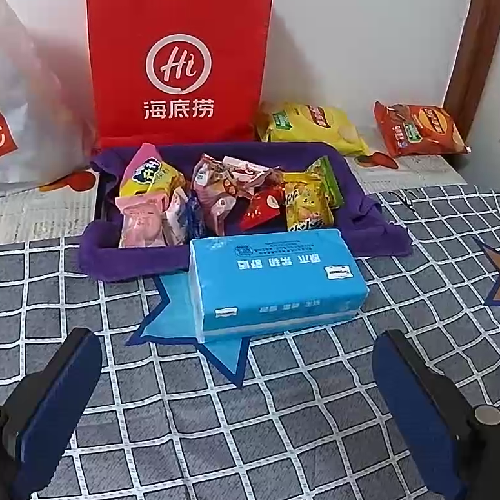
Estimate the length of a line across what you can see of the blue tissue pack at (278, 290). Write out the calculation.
Actual size ≈ 9.3 cm
Opposite edges: (271, 233), (284, 329)
Apparent size = sqrt((284 - 271)^2 + (329 - 233)^2) = 97 px
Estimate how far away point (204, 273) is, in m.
0.348
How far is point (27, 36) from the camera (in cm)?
41.1
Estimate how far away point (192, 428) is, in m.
0.293
